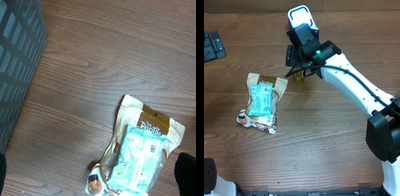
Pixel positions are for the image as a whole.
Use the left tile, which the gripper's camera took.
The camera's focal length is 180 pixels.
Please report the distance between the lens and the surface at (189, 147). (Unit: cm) 40.4cm
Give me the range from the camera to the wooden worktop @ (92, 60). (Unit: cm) 40.0cm
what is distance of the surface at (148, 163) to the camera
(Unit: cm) 34.6cm
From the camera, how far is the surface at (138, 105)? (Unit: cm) 38.5cm
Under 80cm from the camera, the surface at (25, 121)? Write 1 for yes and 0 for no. 1
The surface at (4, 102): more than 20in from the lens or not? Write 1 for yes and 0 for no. 0
